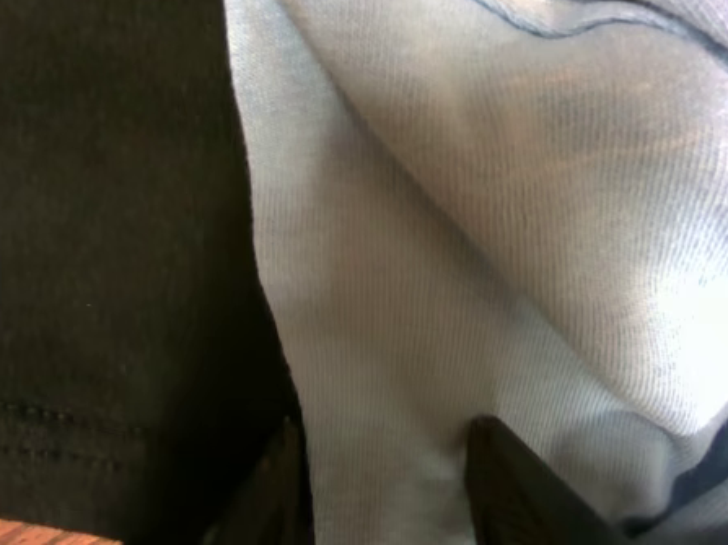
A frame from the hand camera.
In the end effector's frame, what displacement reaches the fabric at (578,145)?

Roughly 1.0 inches to the right, 2.2 inches up and 0.2 inches back.

